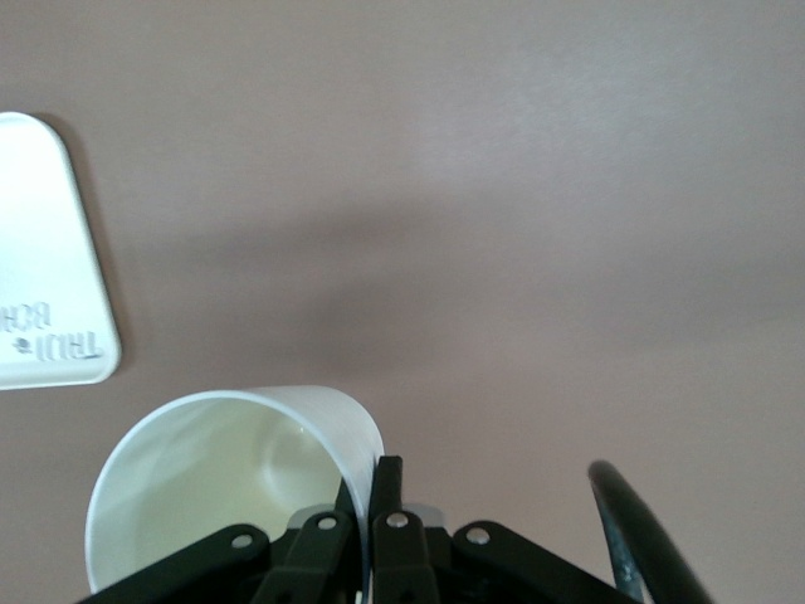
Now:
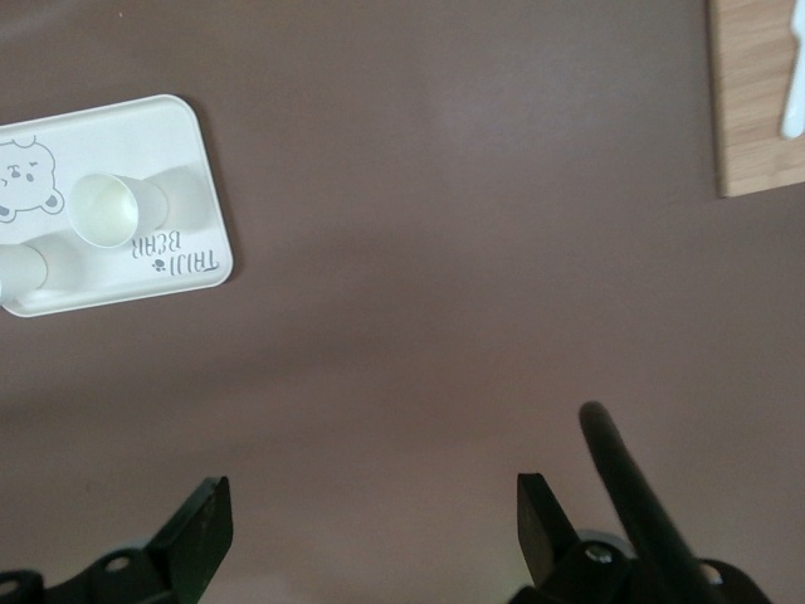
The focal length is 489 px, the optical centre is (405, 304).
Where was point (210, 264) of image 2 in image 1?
[91, 351]
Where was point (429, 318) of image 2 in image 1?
[394, 447]
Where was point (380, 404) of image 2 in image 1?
hidden
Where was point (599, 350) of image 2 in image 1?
hidden
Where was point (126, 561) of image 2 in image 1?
on the gripper
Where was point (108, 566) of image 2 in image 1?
on the gripper
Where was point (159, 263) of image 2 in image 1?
[22, 343]
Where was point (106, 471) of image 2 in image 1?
out of view
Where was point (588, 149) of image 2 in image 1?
[646, 221]
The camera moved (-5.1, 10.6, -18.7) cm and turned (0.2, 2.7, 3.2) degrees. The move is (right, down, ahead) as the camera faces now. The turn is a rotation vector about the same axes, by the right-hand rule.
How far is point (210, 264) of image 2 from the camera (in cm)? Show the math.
Match in image 1: (91, 351)
Lens distortion: small
Corrected for the turn = (91, 351) rotated by (-0.2, -2.7, -3.2) degrees = (61, 373)
Parallax in x = 61 - 210 = -149 px
Pixels from centre = 61 - 405 = -344 px
Depth = (focal length * move right - pixels from centre * move ahead) / parallax = (489 * (-5.1) - (-344) * (-18.7)) / (-149) = (-2493.9 - 6432.8) / (-149) = -8926.7 / (-149) = 59.9 cm
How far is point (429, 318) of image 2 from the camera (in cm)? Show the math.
Match in image 1: (394, 447)
Lens distortion: small
Corrected for the turn = (394, 447) rotated by (-0.2, -2.7, -3.2) degrees = (379, 450)
Parallax in y = 450 - 318 = 132 px
Pixels from centre = 450 - 304 = 146 px
Depth = (focal length * move down - pixels from centre * move ahead) / parallax = (489 * 10.6 - 146 * (-18.7)) / 132 = (5183.4 - (-2730.2)) / 132 = 7913.6 / 132 = 60.0 cm
